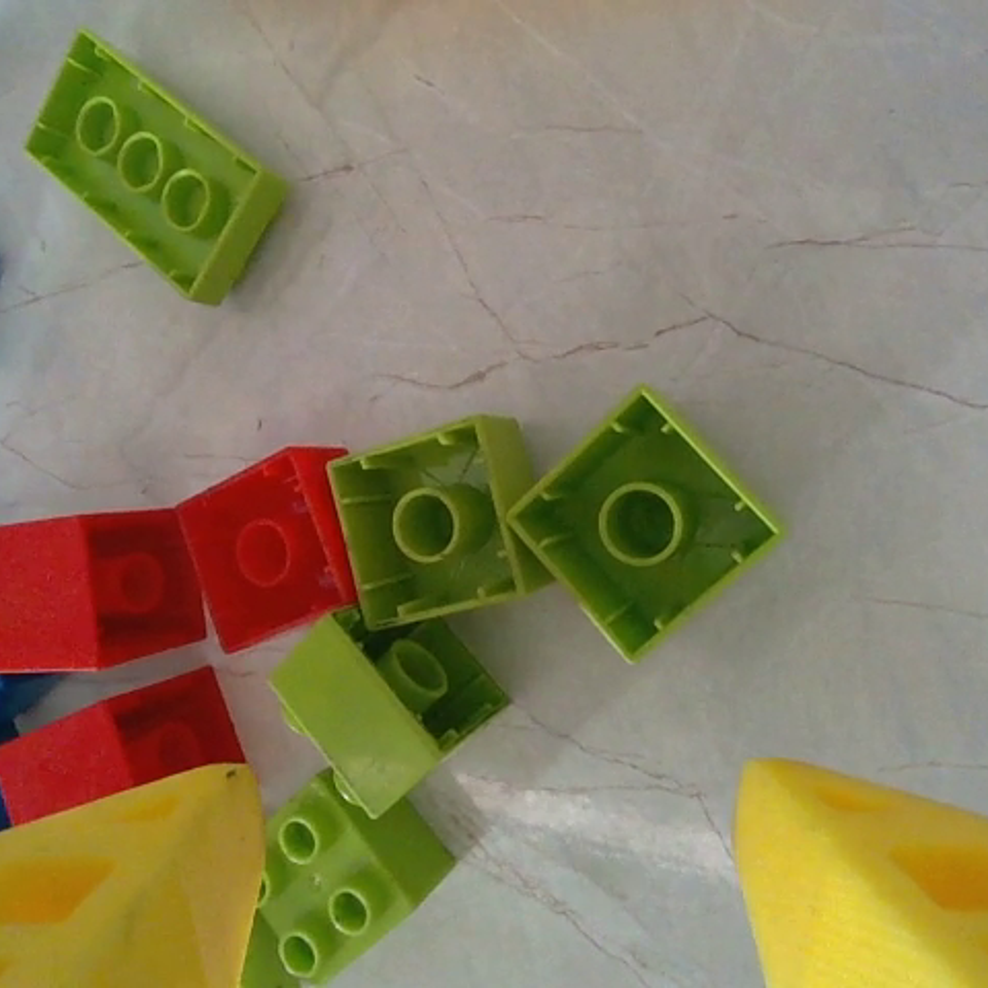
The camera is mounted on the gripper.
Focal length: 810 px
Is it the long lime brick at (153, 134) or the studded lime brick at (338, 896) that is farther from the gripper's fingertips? long lime brick
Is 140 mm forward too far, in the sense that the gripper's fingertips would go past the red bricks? Yes.
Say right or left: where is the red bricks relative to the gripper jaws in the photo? left
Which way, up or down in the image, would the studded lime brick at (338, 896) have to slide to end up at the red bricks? up
